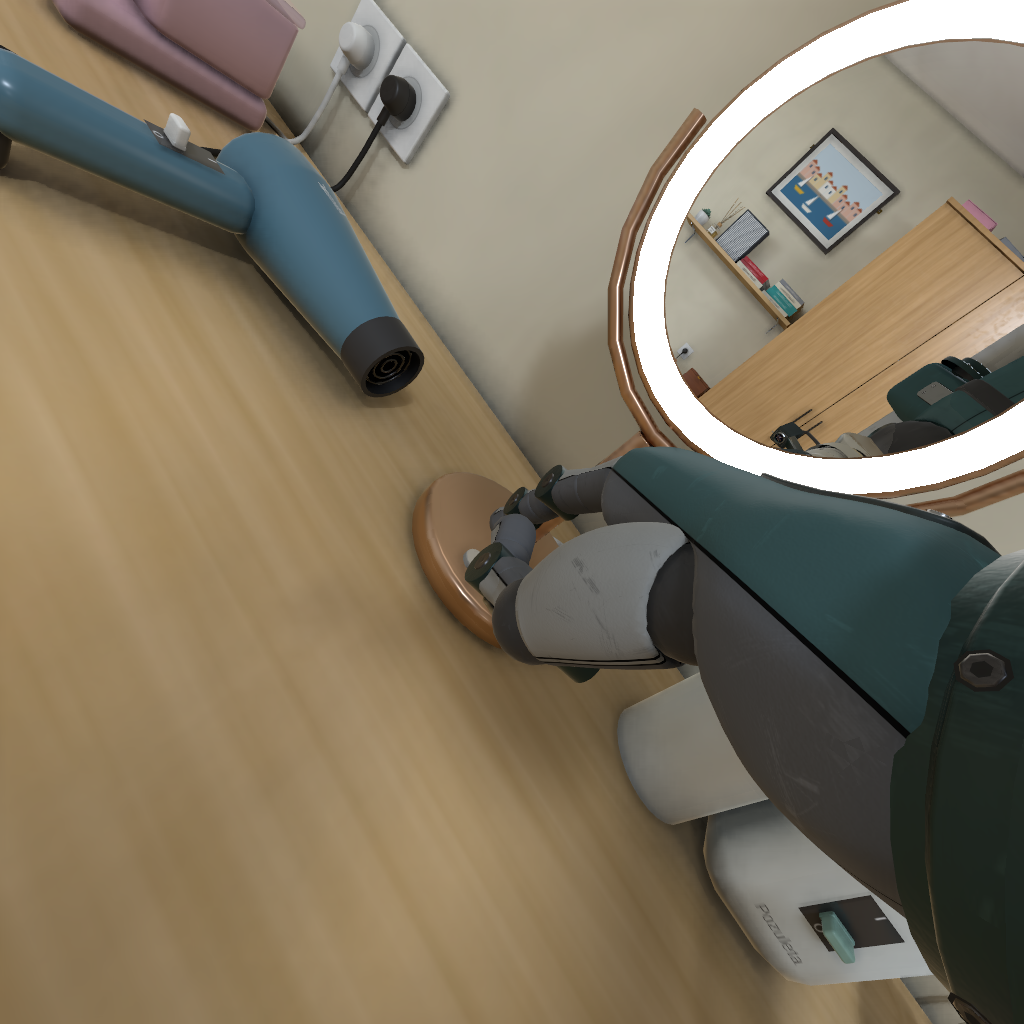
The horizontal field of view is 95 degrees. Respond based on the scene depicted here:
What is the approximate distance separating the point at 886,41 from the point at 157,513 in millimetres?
378

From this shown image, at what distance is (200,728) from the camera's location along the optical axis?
0.168 m

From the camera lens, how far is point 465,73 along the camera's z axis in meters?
0.495

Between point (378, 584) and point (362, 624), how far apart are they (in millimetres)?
29

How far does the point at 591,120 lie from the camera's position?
443mm

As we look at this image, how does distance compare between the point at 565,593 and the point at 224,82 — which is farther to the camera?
the point at 224,82

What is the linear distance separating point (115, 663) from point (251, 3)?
58.9cm

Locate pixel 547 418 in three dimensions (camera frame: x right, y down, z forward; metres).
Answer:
(0.039, -0.102, 0.510)

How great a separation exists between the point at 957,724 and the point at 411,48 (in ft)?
2.372

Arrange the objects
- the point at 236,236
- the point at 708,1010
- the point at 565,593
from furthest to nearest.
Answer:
the point at 236,236 > the point at 708,1010 > the point at 565,593

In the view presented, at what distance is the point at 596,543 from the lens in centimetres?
9.4

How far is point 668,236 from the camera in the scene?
25.6 centimetres

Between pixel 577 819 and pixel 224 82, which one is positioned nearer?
pixel 577 819

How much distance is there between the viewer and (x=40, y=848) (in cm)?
12.8

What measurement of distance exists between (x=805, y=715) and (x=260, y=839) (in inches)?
7.27

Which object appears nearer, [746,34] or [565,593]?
[565,593]

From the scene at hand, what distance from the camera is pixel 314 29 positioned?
0.581m

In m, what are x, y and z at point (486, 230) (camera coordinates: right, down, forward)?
(-0.028, -0.308, 0.511)

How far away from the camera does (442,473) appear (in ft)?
1.243

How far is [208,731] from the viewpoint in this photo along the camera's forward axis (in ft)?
0.555

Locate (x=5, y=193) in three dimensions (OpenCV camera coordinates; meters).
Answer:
(-0.265, -0.167, 0.244)

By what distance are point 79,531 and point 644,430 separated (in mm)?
273

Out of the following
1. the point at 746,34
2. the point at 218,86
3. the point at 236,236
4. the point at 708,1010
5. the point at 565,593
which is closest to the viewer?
the point at 565,593
